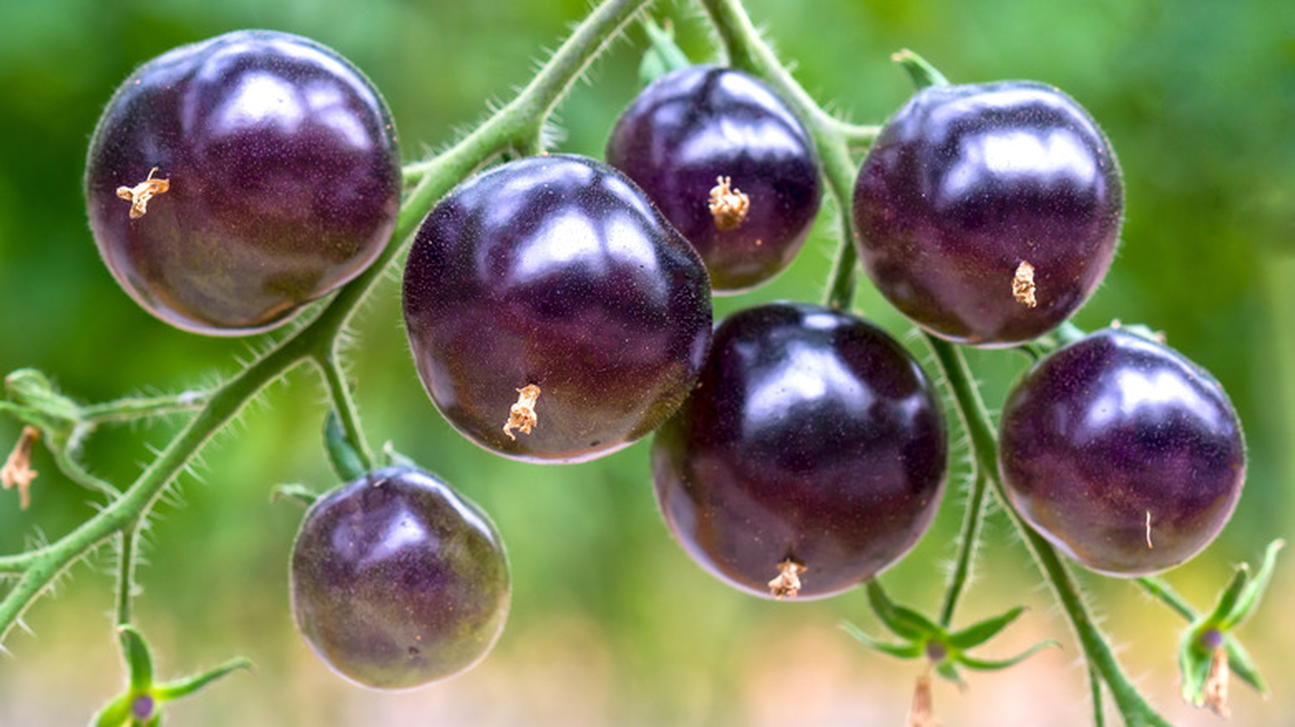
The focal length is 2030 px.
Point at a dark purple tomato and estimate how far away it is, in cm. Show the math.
Pixel: (241, 180)
Edge pixels: (102, 253), (384, 103)
Apparent size = √((384 − 102)² + (253 − 103)²) = 319 px
Real size ≈ 3.3 cm
Distance = focal length × real size / apparent size = 2030 × 3.3 / 319 = 21.0 cm
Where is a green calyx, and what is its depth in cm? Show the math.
Pixel: (937, 638)
Edge pixels: (842, 623), (1058, 644)
Apparent size = √((1058 − 842)² + (644 − 623)²) = 217 px
Real size ≈ 2.6 cm
Distance = focal length × real size / apparent size = 2030 × 2.6 / 217 = 24.3 cm
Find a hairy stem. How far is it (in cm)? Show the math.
Pixel: (965, 546)
Edge pixels: (945, 626), (982, 472)
Apparent size = √((982 − 945)² + (626 − 472)²) = 158 px
Real size ≈ 2.0 cm
Distance = focal length × real size / apparent size = 2030 × 2.0 / 158 = 25.7 cm
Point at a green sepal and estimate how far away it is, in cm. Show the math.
Pixel: (198, 681)
Edge pixels: (153, 696), (249, 661)
Apparent size = √((249 − 153)² + (696 − 661)²) = 102 px
Real size ≈ 1.2 cm
Distance = focal length × real size / apparent size = 2030 × 1.2 / 102 = 23.9 cm
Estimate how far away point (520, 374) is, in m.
0.200
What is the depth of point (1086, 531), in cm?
22.6
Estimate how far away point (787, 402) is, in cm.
22.9
